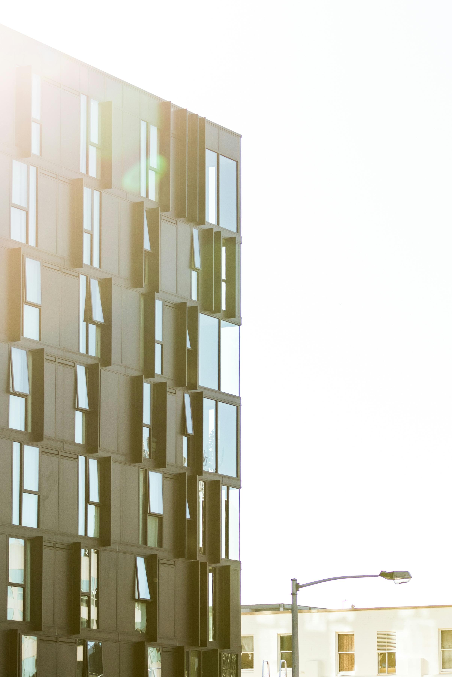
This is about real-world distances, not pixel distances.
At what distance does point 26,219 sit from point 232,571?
1443 centimetres

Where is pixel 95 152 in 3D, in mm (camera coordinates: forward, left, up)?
(51744, 3791, 5386)

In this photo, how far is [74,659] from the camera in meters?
48.8

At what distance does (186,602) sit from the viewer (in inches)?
2139

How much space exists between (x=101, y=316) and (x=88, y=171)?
4161 mm

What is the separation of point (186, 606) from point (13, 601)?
8.73 m

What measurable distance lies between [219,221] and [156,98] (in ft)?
15.9

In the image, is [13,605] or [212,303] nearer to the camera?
[13,605]

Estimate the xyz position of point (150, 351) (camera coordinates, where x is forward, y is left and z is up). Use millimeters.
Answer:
(53165, 2263, -375)

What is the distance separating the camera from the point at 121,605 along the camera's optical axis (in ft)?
168

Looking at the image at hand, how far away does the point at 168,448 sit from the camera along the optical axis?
178ft

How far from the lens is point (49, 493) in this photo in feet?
159

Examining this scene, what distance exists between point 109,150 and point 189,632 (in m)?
14.9

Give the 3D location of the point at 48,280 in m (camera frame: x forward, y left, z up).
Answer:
(49.27, 4.89, 1.61)

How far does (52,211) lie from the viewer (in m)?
49.8

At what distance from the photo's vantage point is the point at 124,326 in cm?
5260

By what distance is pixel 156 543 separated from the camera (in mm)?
53316

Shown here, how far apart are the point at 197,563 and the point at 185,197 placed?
11433 millimetres

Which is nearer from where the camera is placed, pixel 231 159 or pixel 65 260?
pixel 65 260

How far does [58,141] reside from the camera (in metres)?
50.1
